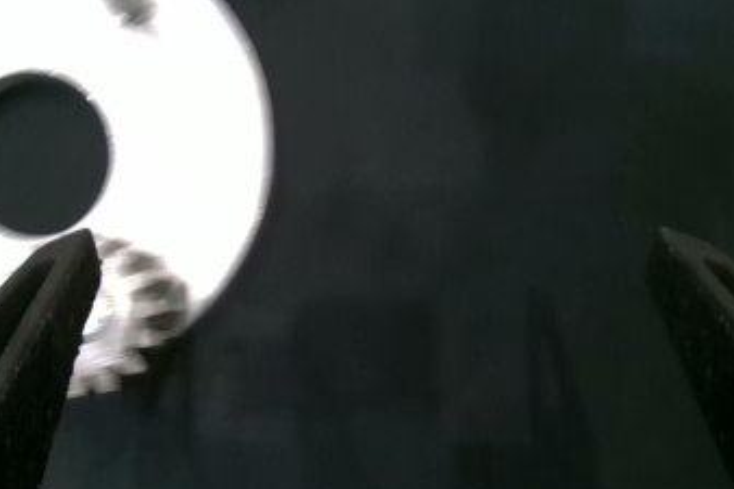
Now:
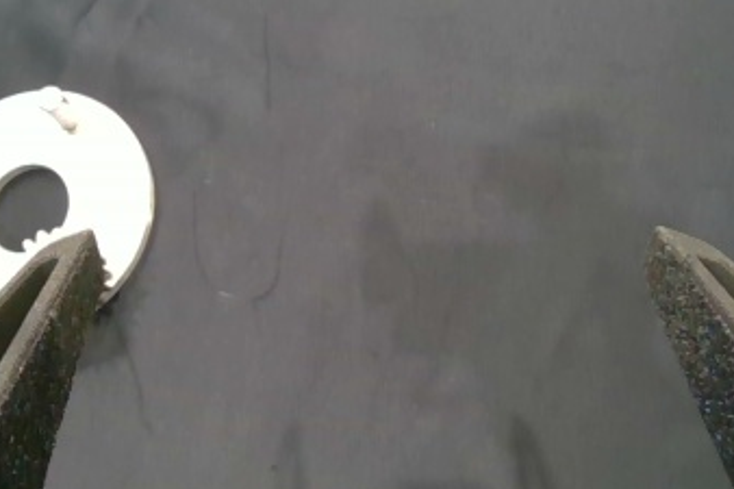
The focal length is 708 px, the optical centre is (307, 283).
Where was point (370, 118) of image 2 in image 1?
[664, 102]
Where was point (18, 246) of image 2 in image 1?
[14, 217]
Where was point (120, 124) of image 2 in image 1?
[216, 25]
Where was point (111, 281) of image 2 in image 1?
[175, 317]
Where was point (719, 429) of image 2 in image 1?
on the gripper
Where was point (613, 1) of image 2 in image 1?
out of view
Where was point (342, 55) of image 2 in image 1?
out of view
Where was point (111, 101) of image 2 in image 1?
out of view
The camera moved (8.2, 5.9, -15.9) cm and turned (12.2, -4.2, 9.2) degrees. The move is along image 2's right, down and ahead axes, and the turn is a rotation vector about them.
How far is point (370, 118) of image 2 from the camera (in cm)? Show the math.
Match in image 1: (664, 102)
Lens distortion: small
With the camera's turn undone = (664, 102) rotated by (-12.2, 4.2, -9.2) degrees = (694, 194)
Disparity in x = 694 - 370 = 324 px
Pixels from centre = 694 - 307 = 387 px
Depth = (focal length * move right - pixels from centre * move ahead) / disparity = (708 * 8.2 - 387 * (-15.9)) / 324 = (5805.6 - (-6153.3)) / 324 = 11958.9 / 324 = 36.9 cm
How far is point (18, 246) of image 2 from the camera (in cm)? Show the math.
Match in image 1: (14, 217)
Lens distortion: small
With the camera's turn undone = (14, 217) rotated by (-12.2, 4.2, -9.2) degrees = (76, 410)
Disparity in y = 410 - 246 = 164 px
Pixels from centre = 410 - 283 = 127 px
Depth = (focal length * move down - pixels from centre * move ahead) / disparity = (708 * 5.9 - 127 * (-15.9)) / 164 = (4177.2 - (-2019.3)) / 164 = 6196.5 / 164 = 37.8 cm
